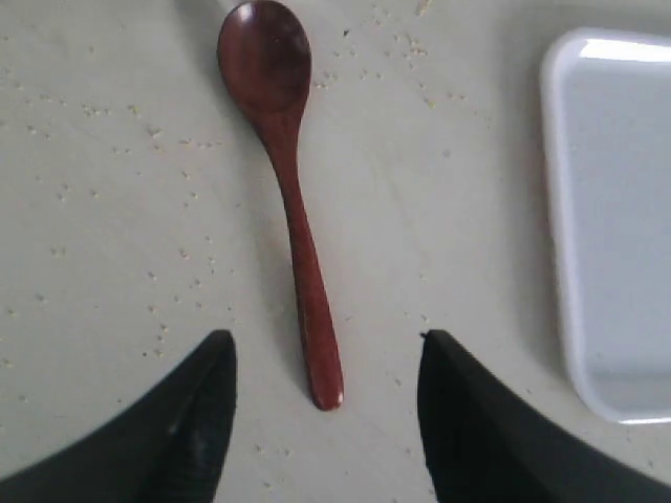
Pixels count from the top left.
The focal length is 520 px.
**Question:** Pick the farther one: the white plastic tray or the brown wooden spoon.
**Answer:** The white plastic tray

